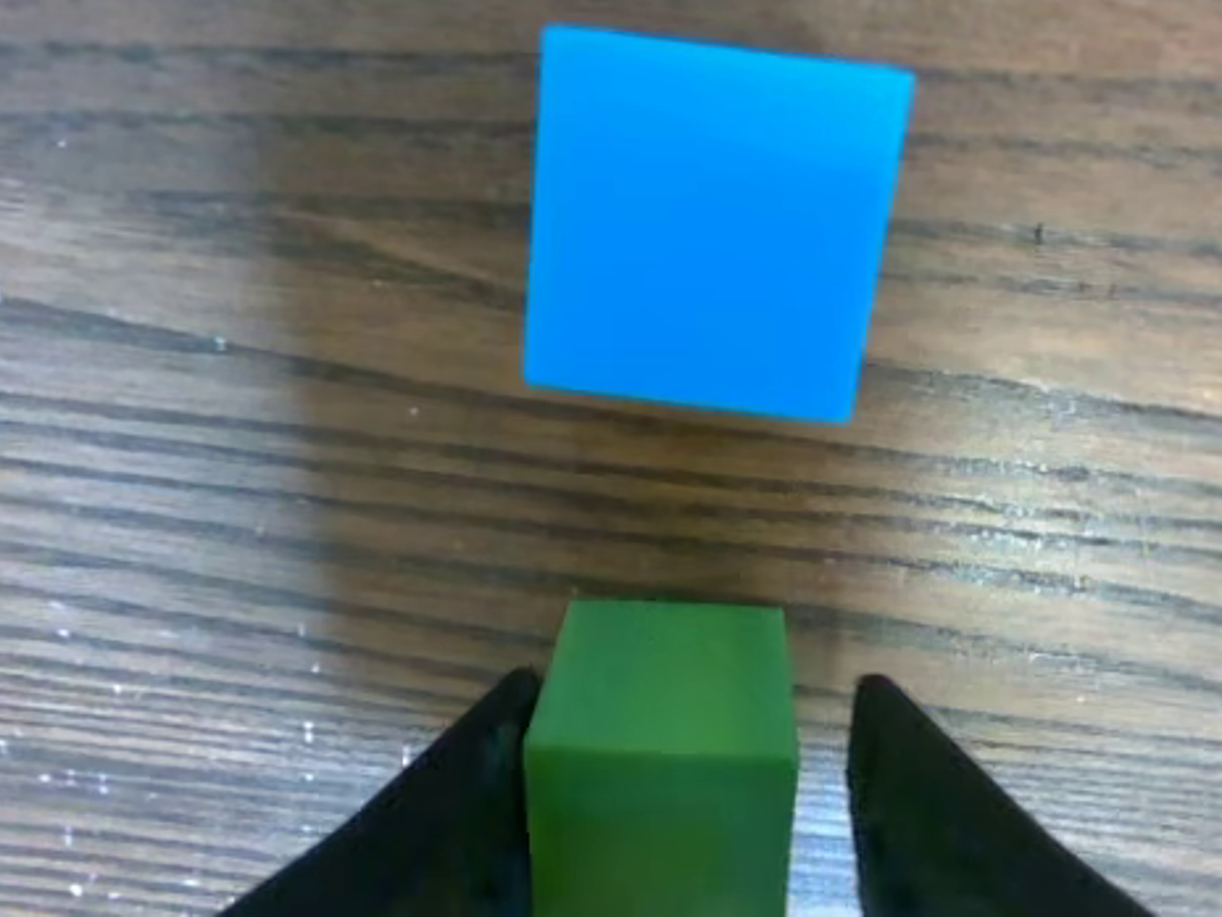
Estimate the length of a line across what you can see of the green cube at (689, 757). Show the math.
Real size: about 2.5 cm
Opposite edges: (525, 757), (796, 757)
Apparent size = 796 - 525 = 271 px
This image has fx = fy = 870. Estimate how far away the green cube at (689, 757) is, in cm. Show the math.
Depth = focal length * real size / apparent size = 870 * 2.5 / 271 = 8.0 cm
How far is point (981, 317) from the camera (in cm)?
9.1
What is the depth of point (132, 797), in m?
0.117
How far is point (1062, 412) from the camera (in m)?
0.094
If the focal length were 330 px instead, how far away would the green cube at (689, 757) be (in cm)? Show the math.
Depth = focal length * real size / apparent size = 330 * 2.5 / 271 = 3.0 cm
